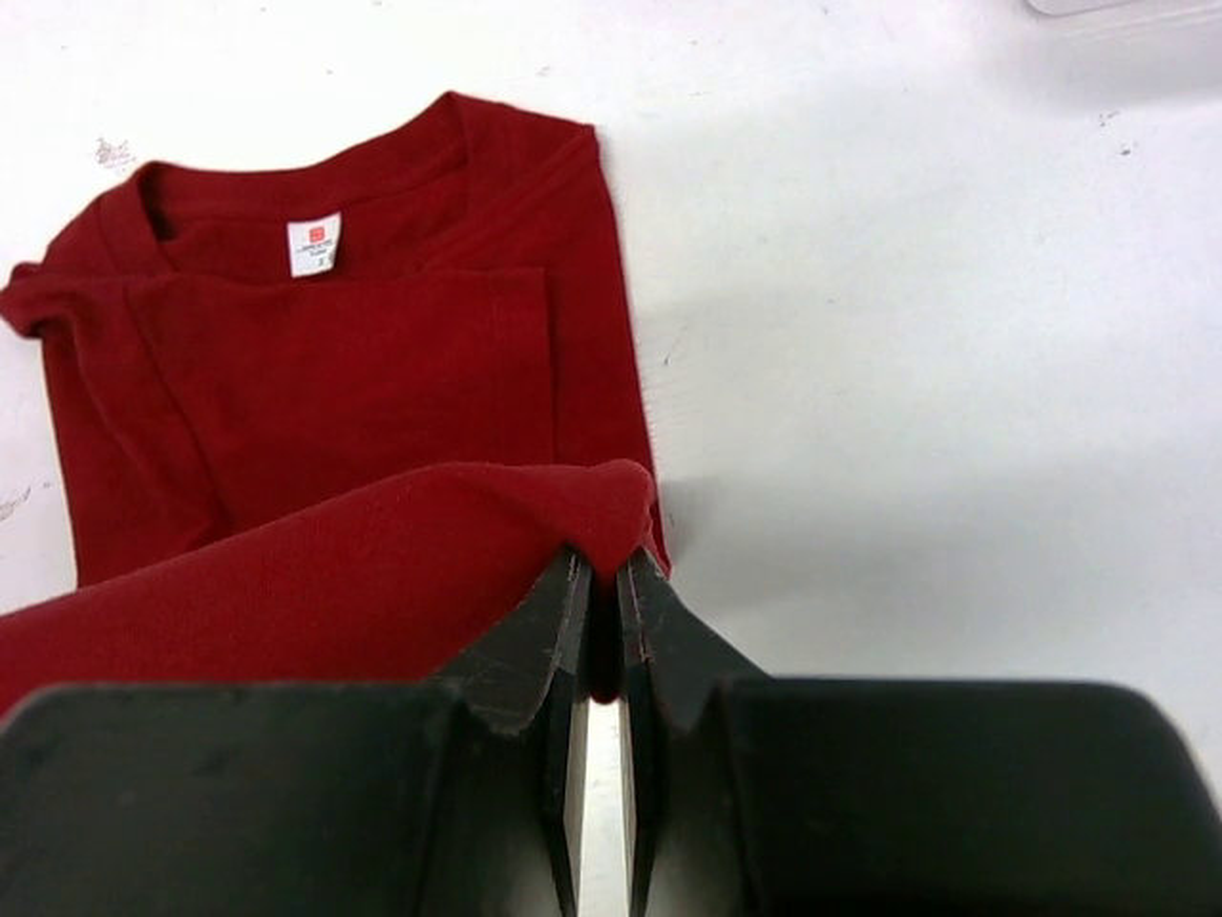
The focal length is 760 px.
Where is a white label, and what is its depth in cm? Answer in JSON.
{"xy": [316, 237], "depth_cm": 32.5}
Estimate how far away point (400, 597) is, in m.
0.137
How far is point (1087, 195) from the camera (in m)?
0.315
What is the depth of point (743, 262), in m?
0.321
